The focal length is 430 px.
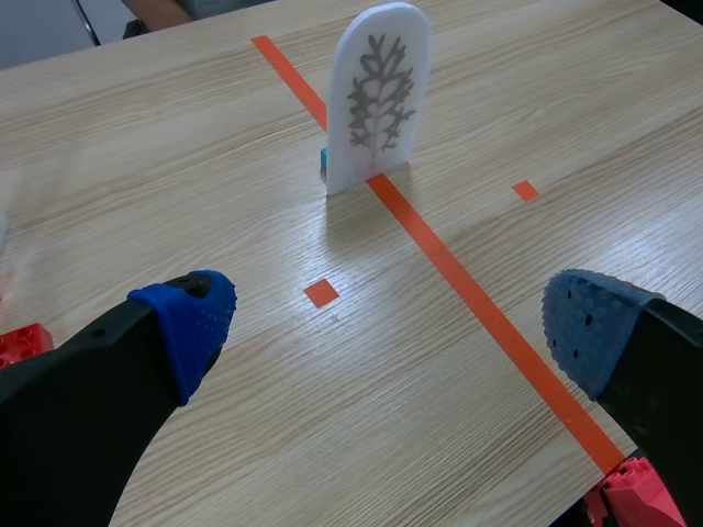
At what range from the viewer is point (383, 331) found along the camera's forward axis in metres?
0.32

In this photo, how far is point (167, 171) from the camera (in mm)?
388

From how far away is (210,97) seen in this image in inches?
17.28

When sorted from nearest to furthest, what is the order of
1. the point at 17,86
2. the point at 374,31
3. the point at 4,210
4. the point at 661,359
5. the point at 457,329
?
the point at 661,359 < the point at 374,31 < the point at 457,329 < the point at 4,210 < the point at 17,86

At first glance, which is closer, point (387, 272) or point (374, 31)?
point (374, 31)

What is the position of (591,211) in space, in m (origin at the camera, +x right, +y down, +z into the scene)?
(0.216, -0.055, 0.392)

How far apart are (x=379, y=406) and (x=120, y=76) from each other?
1.393ft

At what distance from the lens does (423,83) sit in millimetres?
338

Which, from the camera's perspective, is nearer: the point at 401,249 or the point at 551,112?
the point at 401,249

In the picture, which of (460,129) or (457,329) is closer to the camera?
(457,329)

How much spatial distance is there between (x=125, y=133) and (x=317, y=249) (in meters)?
0.23

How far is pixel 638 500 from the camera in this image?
254mm

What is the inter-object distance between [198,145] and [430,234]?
0.23 metres

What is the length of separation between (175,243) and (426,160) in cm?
23.8

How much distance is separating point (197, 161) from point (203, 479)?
269 millimetres

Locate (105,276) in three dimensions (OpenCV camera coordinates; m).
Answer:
(-0.194, 0.003, 0.333)

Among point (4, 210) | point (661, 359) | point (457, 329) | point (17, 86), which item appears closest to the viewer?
point (661, 359)

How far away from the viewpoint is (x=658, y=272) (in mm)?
362

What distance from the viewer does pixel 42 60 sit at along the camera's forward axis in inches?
17.81

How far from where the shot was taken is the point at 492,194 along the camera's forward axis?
39.5cm

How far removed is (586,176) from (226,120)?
0.35 meters

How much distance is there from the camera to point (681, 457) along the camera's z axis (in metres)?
0.08

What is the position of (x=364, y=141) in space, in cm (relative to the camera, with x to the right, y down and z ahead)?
(0.7, -10.6, 34.9)
